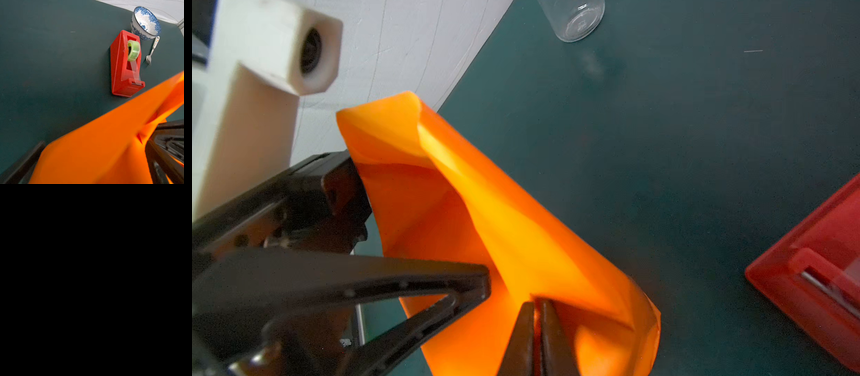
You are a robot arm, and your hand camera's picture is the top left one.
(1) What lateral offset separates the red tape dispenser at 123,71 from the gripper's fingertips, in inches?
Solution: 2.9 inches right.
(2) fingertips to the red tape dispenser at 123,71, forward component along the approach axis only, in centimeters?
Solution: 17.9 centimeters.
